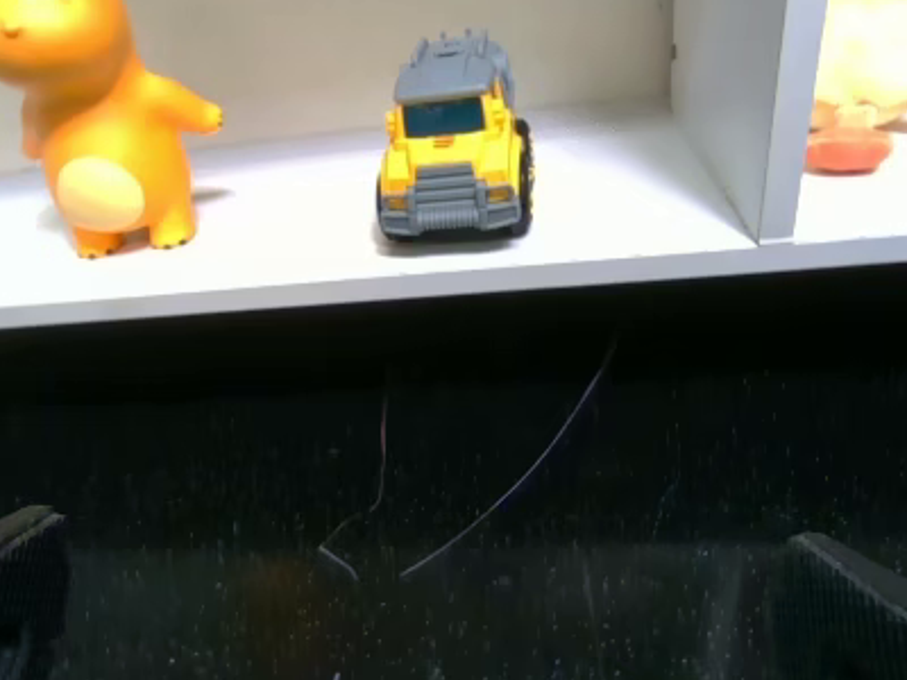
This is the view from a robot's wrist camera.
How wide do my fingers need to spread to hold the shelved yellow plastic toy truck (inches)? 2 inches.
